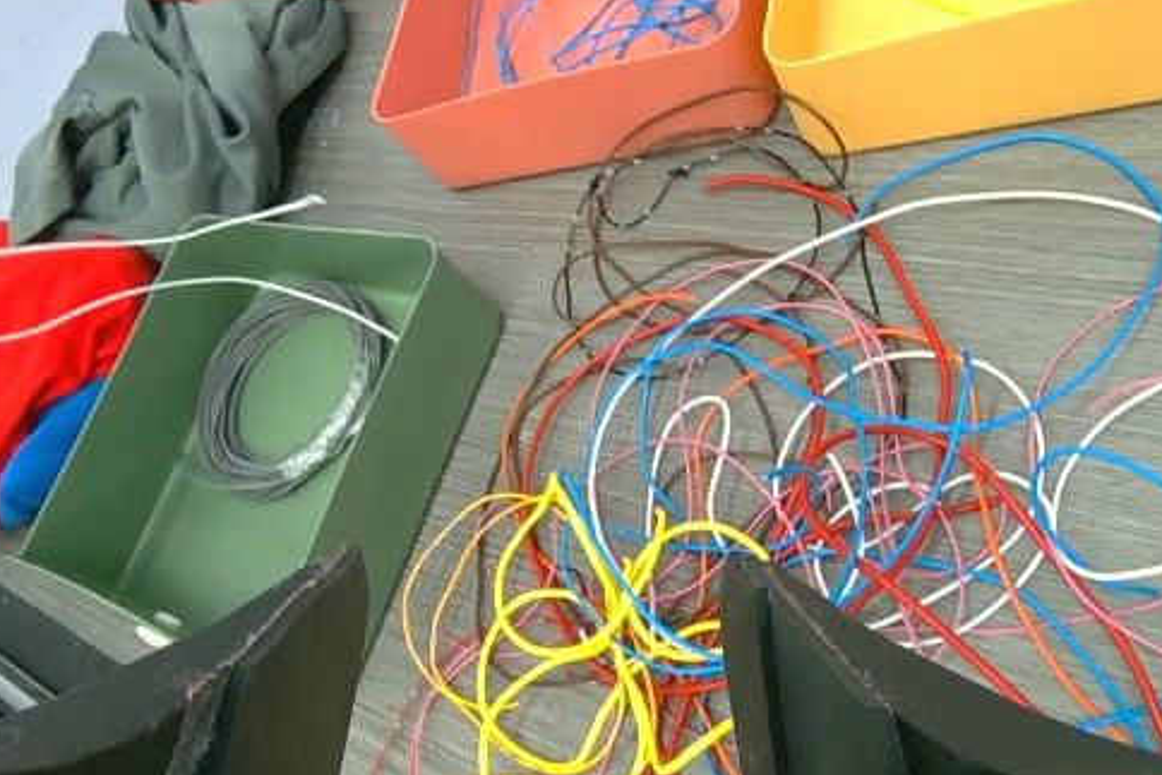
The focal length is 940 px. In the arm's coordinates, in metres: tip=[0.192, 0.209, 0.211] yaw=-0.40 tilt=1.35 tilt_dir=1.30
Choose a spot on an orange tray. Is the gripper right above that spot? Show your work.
Orange tray: pixel (901, 70)
Where the gripper would land: (843, 754)
Offset right in the image ~ 0.060 m
Offset up in the image ~ 0.224 m
Image right, in the arm's axes = (cos(yaw), sin(yaw)) = (cos(-0.40), sin(-0.40)) = (0.921, -0.389)
Image up, in the arm's axes = (-sin(yaw), cos(yaw)) = (0.389, 0.921)
Move = offset right * image right + offset up * image up = 0.060 * (0.921, -0.389) + 0.224 * (0.389, 0.921) = (0.142, 0.183) m
Goal = tip + move = (0.192, 0.209) + (0.142, 0.183) = (0.334, 0.392) m
Distance to move = sqrt(0.142**2 + 0.183**2) = 0.232 m
Lined up (within 0.02 m)? 0.232 >= 0.02, so no
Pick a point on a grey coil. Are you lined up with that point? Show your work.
Grey coil: pixel (238, 471)
Where the gripper would land: (843, 754)
Offset right in the image ~ -0.281 m
Offset up in the image ~ 0.155 m
Image right, in the arm's axes = (cos(yaw), sin(yaw)) = (cos(-0.40), sin(-0.40)) = (0.921, -0.389)
Image up, in the arm's axes = (-sin(yaw), cos(yaw)) = (0.389, 0.921)
Move = offset right * image right + offset up * image up = -0.281 * (0.921, -0.389) + 0.155 * (0.389, 0.921) = (-0.199, 0.252) m
Goal = tip + move = (0.192, 0.209) + (-0.199, 0.252) = (-0.007, 0.461) m
Distance to move = sqrt((-0.199)**2 + 0.252**2) = 0.321 m
Lined up (within 0.02 m)? 0.321 >= 0.02, so no
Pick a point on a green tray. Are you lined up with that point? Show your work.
Green tray: pixel (138, 526)
Where the gripper would land: (843, 754)
Offset right in the image ~ -0.352 m
Offset up in the image ~ 0.139 m
Image right, in the arm's axes = (cos(yaw), sin(yaw)) = (cos(-0.40), sin(-0.40)) = (0.921, -0.389)
Image up, in the arm's axes = (-sin(yaw), cos(yaw)) = (0.389, 0.921)
Move = offset right * image right + offset up * image up = -0.352 * (0.921, -0.389) + 0.139 * (0.389, 0.921) = (-0.270, 0.265) m
Goal = tip + move = (0.192, 0.209) + (-0.270, 0.265) = (-0.078, 0.474) m
Distance to move = sqrt((-0.270)**2 + 0.265**2) = 0.378 m
Lined up (within 0.02 m)? 0.378 >= 0.02, so no
